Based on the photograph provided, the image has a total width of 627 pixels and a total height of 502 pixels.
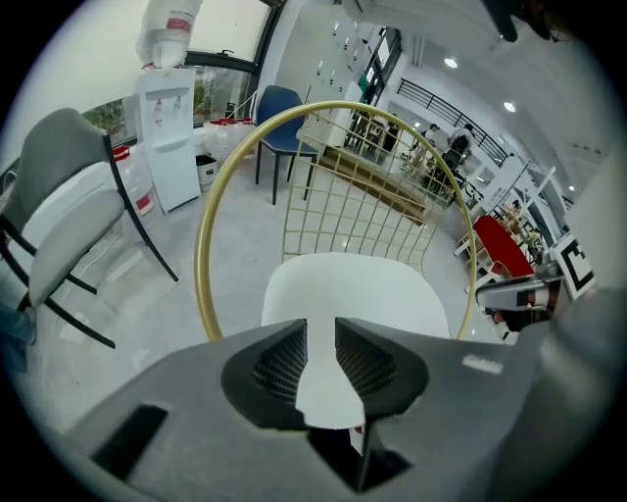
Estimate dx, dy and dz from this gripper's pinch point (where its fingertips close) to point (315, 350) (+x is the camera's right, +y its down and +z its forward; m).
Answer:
(-0.009, 0.082, 0.066)

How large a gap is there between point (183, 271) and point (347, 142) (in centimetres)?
341.5

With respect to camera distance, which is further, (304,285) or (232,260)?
(232,260)

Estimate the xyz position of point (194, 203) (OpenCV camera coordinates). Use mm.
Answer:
(-858, -320, 845)

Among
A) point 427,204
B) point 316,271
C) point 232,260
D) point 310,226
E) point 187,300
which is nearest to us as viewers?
point 316,271

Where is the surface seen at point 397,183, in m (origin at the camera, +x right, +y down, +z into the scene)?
(1.255, -1.021, 2.051)

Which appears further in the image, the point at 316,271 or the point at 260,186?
the point at 260,186

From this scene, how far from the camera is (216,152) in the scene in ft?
2.984

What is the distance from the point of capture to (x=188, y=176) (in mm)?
727

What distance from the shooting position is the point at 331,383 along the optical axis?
5.97 inches

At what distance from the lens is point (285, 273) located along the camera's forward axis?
0.229 m

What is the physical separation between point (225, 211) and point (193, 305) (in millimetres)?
635

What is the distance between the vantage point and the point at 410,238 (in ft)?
4.809

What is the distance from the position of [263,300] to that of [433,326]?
625 mm

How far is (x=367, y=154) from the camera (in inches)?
103.45

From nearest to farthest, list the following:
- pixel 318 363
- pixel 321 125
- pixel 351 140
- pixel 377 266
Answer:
pixel 318 363 < pixel 377 266 < pixel 321 125 < pixel 351 140

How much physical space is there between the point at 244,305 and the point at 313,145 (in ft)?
6.325

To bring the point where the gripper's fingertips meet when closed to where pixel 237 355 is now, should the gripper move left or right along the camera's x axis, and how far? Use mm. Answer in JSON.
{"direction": "left", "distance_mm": 50}

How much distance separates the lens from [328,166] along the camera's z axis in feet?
6.264

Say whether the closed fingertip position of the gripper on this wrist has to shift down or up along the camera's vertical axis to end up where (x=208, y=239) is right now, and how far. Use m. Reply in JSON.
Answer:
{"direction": "up", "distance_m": 0.061}

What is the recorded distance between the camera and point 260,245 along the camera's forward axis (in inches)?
31.90

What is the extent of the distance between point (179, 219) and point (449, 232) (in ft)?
11.664

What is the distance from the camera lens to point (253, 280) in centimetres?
66.8

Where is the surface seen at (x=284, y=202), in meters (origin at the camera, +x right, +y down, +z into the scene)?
(-0.259, -0.374, 1.148)

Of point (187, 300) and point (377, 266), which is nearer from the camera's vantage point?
point (377, 266)

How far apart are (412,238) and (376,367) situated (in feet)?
5.783

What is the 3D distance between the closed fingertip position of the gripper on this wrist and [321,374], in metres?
0.116
